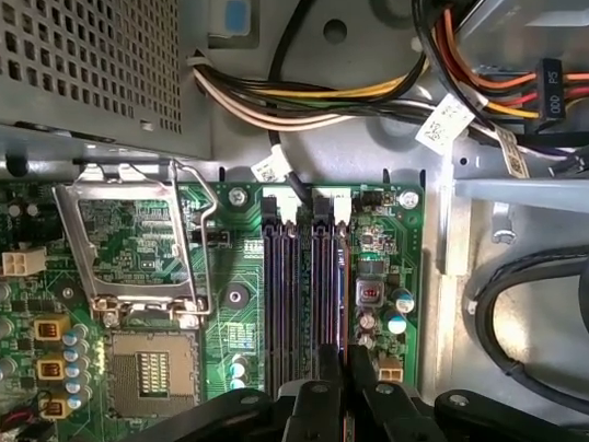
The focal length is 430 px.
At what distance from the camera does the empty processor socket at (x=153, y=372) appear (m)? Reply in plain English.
Relative to the camera, the empty processor socket at (x=153, y=372) sits at a depth of 0.193 meters.
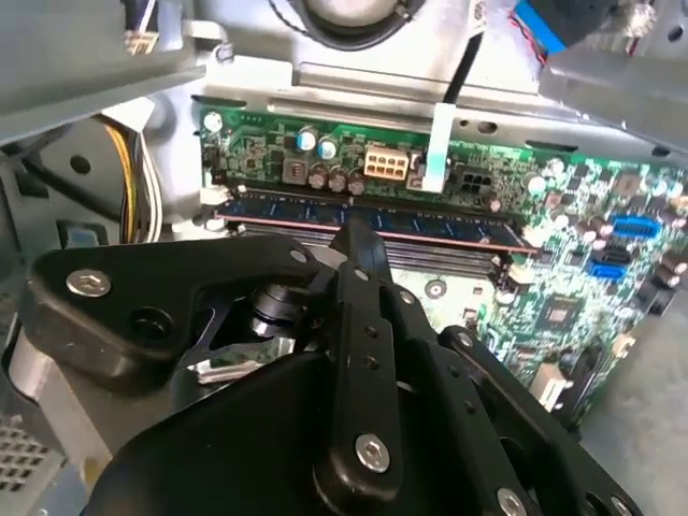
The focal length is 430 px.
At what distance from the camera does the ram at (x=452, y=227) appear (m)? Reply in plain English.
Relative to the camera, the ram at (x=452, y=227) sits at a depth of 0.187 meters.
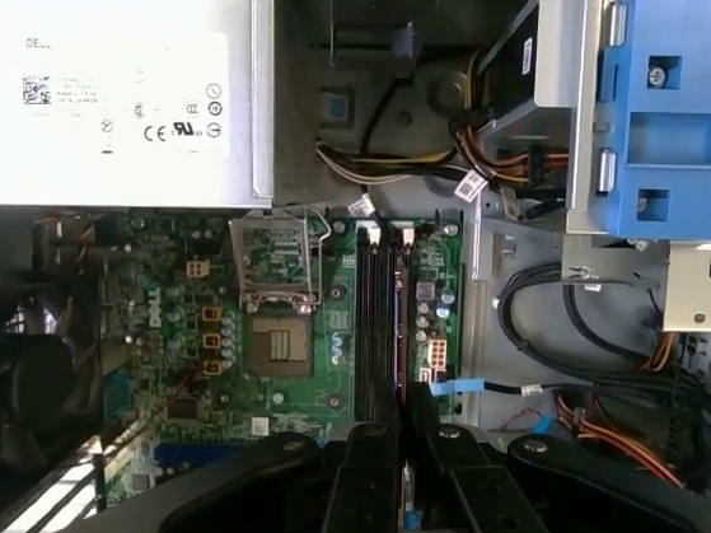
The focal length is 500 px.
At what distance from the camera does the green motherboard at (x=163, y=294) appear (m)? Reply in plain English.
Relative to the camera, the green motherboard at (x=163, y=294) sits at a depth of 0.334 meters.
